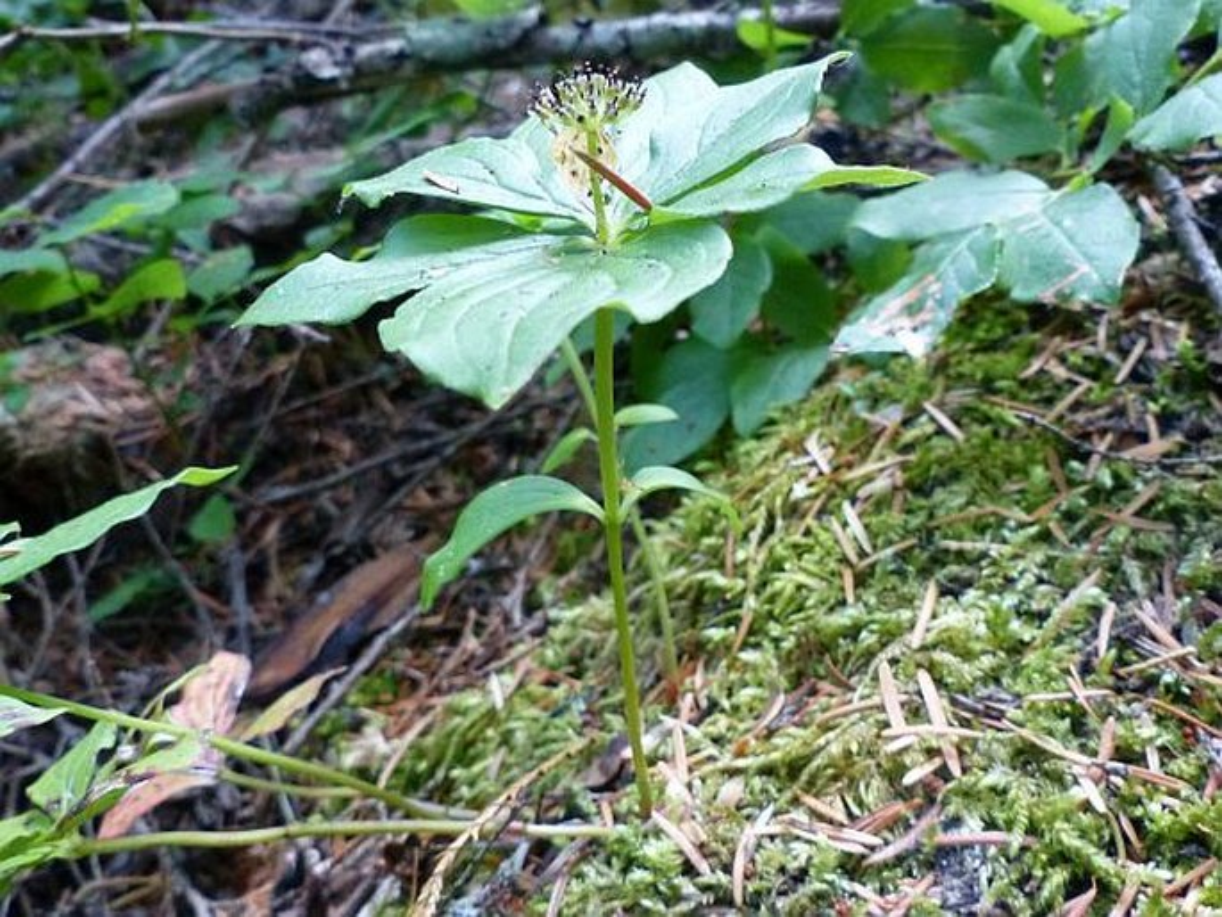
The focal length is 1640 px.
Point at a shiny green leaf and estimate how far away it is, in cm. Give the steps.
Pixel: (498, 521)
Edges: (421, 575), (568, 482)
Size in pixels = sqrt((568 - 421)^2 + (575 - 482)^2) = 174 px
Real size ≈ 3.0 cm
Distance from the camera = focal length * real size / size in pixels = 1640 * 3.0 / 174 = 28.3 cm
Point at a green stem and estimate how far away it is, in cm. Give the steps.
Pixel: (612, 495)
Edges: (591, 131), (644, 816)
Size in pixels = sqrt((644 - 591)^2 + (816 - 131)^2) = 687 px
Real size ≈ 11.6 cm
Distance from the camera = focal length * real size / size in pixels = 1640 * 11.6 / 687 = 27.7 cm
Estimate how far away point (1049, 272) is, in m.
0.337
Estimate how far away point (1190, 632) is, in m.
0.305
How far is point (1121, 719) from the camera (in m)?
0.293
